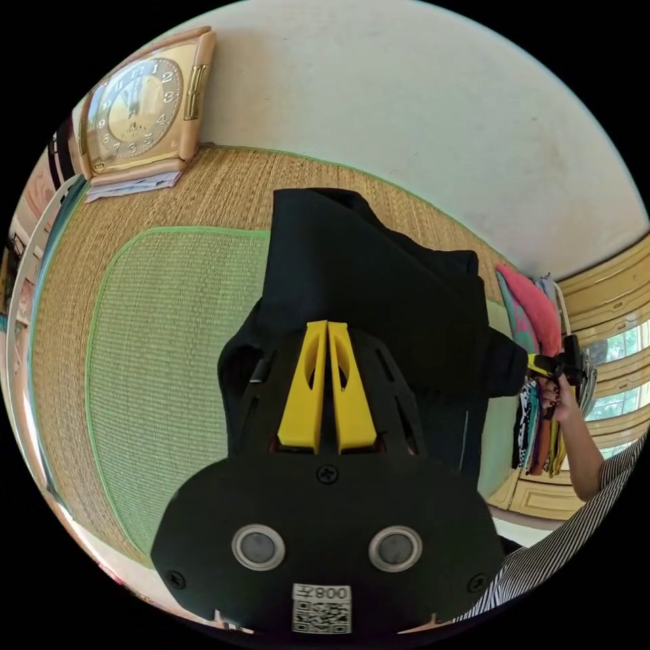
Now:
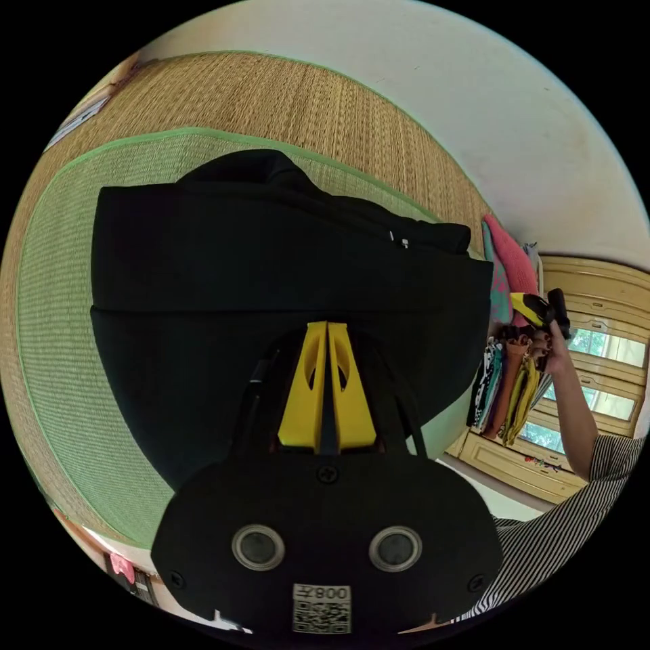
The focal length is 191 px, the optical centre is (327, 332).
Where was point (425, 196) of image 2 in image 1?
hidden
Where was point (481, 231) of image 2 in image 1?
[496, 281]
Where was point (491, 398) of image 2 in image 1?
[533, 435]
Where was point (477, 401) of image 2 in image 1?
[519, 441]
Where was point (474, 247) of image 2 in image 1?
[492, 297]
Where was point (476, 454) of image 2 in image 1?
[526, 501]
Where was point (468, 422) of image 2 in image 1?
[514, 464]
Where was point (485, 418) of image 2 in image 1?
[529, 456]
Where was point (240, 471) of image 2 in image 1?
on the gripper
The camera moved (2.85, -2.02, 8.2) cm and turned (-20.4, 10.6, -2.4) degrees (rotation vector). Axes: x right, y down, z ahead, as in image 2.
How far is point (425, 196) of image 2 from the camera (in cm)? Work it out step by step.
In image 1: hidden, so can't triangulate
Estimated depth ≈ 29.1 cm
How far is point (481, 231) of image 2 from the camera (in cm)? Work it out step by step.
In image 1: (496, 281)
Lens distortion: too large to triangulate
Estimated depth ≈ 46.7 cm
